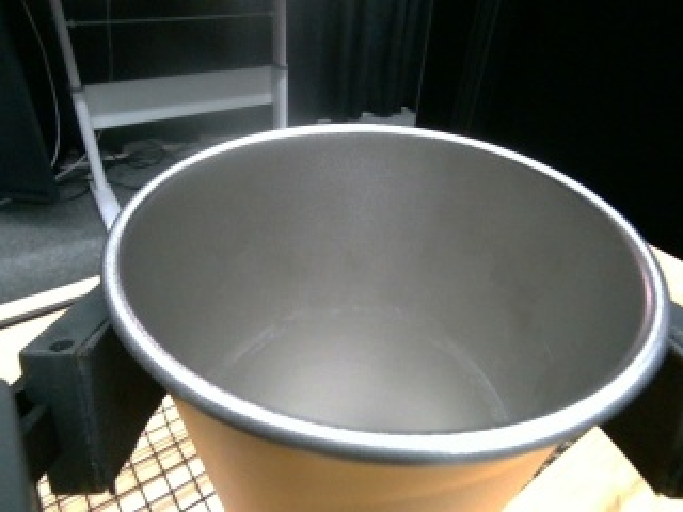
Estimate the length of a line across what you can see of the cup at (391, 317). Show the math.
Real size ≈ 6.7 cm
Edge pixels: (112, 317), (666, 317)
Apparent size = 666 − 112 = 554 px
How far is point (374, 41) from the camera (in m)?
2.201
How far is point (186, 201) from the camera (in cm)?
8.3
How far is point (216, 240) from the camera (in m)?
0.092
